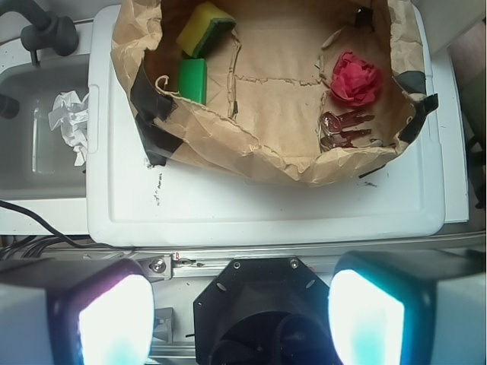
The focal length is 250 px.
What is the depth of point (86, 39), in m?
0.307
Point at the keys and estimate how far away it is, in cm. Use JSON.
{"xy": [350, 132], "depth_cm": 27.1}
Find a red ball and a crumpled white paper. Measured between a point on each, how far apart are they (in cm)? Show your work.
Red ball: at (355, 80), depth ≈ 23.7 cm
Crumpled white paper: at (69, 117), depth ≈ 31.2 cm
Difference in the image plane ≈ 33.0 cm
Depth difference = 31.2 − 23.7 = 7.5 cm
Total distance = √(difference in the image plane² + depth difference²) = √(33.0² + 7.5²) = 33.8 cm
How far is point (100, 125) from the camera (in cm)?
28.5
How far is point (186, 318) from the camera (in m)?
0.283
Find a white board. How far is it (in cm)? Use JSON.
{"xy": [259, 209], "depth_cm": 27.5}
